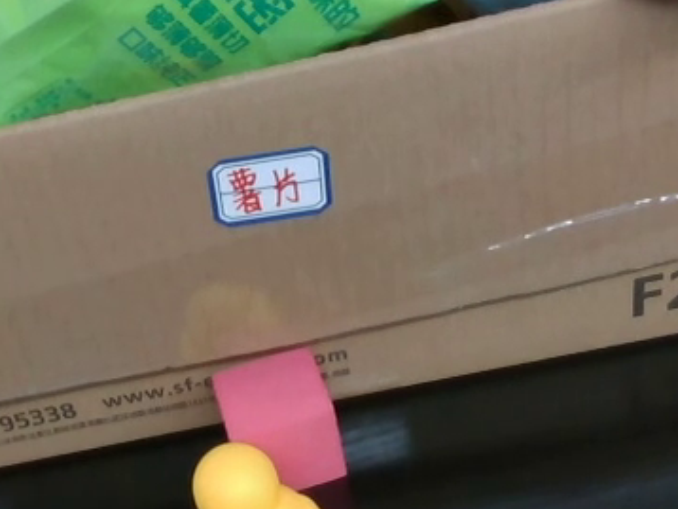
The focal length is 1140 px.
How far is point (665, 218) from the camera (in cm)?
38.7
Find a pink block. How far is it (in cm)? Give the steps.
Position in the image: (273, 398)
Edge pixels: (261, 360), (302, 488)
Size in pixels = √((302 − 261)² + (488 − 360)²) = 134 px
Real size ≈ 4.8 cm
Depth = focal length × real size / size in pixels = 1140 × 4.8 / 134 = 40.8 cm
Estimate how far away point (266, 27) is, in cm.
33.4
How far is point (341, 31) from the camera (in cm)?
33.9
